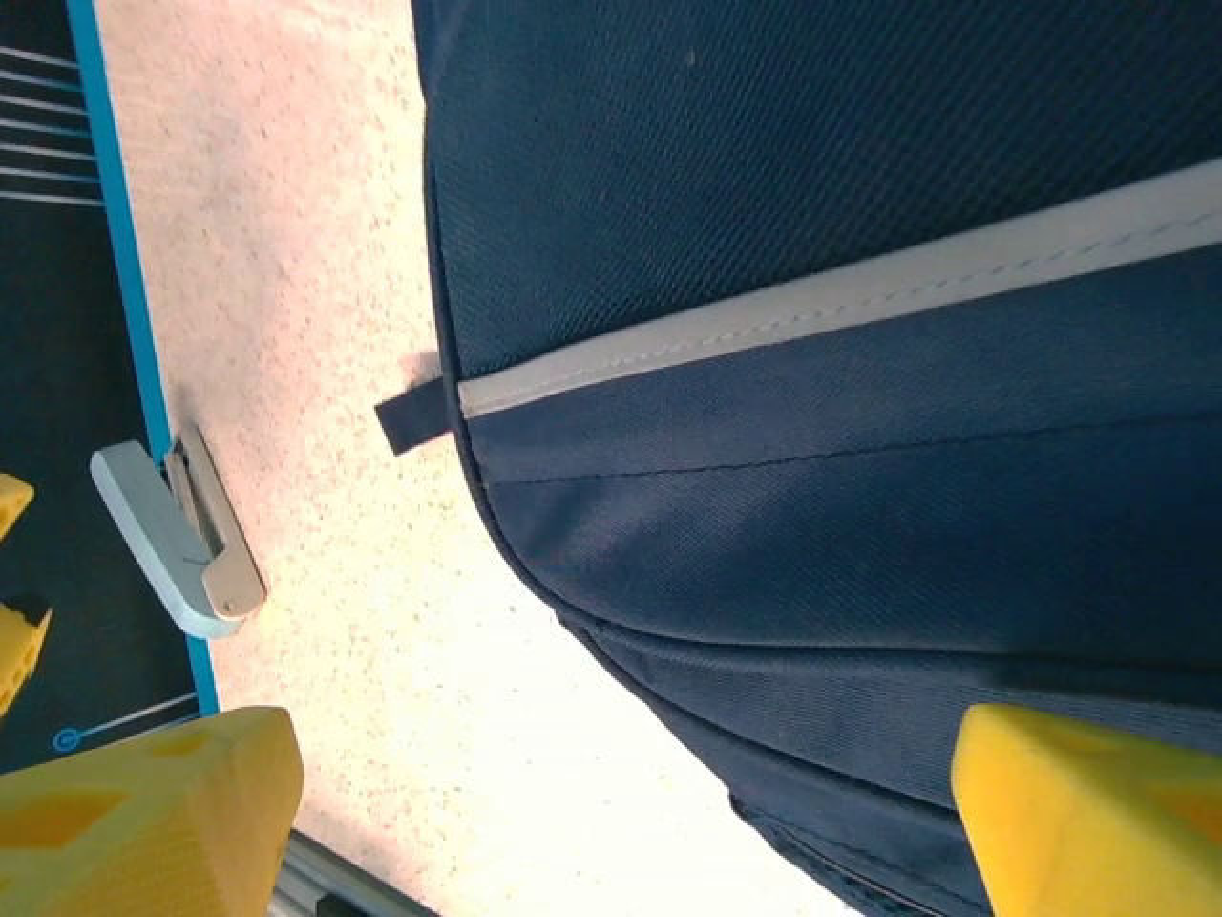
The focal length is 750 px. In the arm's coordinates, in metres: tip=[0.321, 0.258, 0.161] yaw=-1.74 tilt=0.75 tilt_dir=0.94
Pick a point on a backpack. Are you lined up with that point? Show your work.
Backpack: at (825, 392)
Going straight down, the gripper lands at: (806, 629)
Offset right in the picture ≈ 0.001 m
Offset up in the picture ≈ 0.041 m
Picture right, in the arm's axes = (cos(yaw), sin(yaw)) = (cos(-1.74), sin(-1.74)) = (-0.168, -0.986)
Picture up, in the arm's axes = (-sin(yaw), cos(yaw)) = (0.986, -0.168)
Move = offset right × picture right + offset up × picture up = 0.001 × (-0.168, -0.986) + 0.041 × (0.986, -0.168) = (0.040, -0.008) m
Goal = tip + move = (0.321, 0.258) + (0.040, -0.008) = (0.361, 0.250) m
Length of the move = √(0.040² + (-0.008)²) = 0.041 m
Lined up (within 0.02 m)? 0.041 ≥ 0.02, so no
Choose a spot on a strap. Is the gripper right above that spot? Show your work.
Strap: at (413, 419)
Going straight down, the gripper lands at: (806, 629)
Offset right in the picture ≈ -0.229 m
Offset up in the picture ≈ 0.020 m
Picture right, in the arm's axes = (cos(yaw), sin(yaw)) = (cos(-1.74), sin(-1.74)) = (-0.168, -0.986)
Picture up, in the arm's axes = (-sin(yaw), cos(yaw)) = (0.986, -0.168)
Move = offset right × picture right + offset up × picture up = -0.229 × (-0.168, -0.986) + 0.020 × (0.986, -0.168) = (0.058, 0.222) m
Goal = tip + move = (0.321, 0.258) + (0.058, 0.222) = (0.379, 0.480) m
Length of the move = √(0.058² + 0.222²) = 0.229 m
Lined up (within 0.02 m)? 0.229 ≥ 0.02, so no
